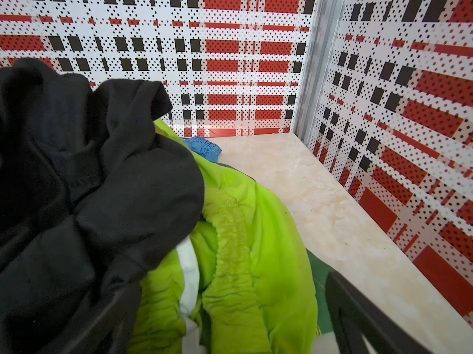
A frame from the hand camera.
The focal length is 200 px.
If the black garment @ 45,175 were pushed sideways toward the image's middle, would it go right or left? Right.
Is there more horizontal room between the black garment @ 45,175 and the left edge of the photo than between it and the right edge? No.
